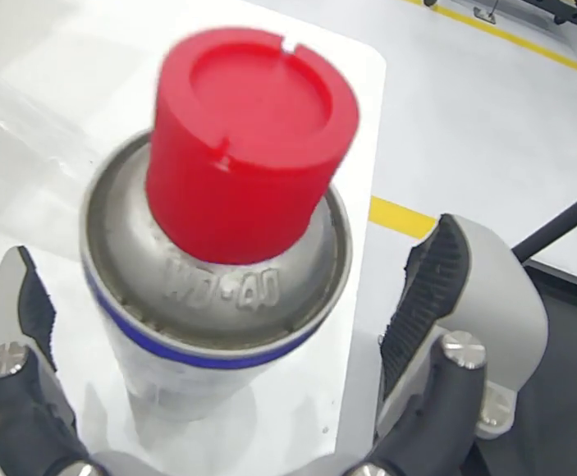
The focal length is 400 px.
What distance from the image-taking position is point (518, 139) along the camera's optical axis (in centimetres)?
153.4

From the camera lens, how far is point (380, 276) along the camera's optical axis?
1029 millimetres

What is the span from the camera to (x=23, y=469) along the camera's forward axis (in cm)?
6.0

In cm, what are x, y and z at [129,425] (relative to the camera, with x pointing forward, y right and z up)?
(19.2, -8.2, -9.7)

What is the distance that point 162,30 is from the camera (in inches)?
13.75

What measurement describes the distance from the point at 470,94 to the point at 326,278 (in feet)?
5.91

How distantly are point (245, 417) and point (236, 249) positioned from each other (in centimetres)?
17.1

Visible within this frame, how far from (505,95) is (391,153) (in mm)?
775

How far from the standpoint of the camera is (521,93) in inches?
68.81

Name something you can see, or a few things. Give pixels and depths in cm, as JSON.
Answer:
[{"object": "can", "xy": [237, 159], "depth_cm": 5.2}]

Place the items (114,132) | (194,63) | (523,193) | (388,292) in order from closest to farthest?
(194,63)
(114,132)
(388,292)
(523,193)

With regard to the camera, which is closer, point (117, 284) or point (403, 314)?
point (117, 284)

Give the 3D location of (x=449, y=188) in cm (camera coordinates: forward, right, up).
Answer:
(127.8, 49.9, 15.3)

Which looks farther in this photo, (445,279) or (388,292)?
(388,292)

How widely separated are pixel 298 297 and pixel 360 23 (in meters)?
1.96

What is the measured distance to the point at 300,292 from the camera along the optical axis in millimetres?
83

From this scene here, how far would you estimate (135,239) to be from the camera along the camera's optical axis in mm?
74

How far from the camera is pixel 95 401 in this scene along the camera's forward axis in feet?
0.63
